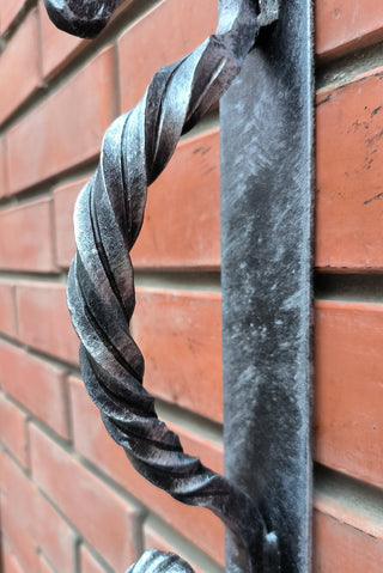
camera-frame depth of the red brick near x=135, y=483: 56.7 centimeters
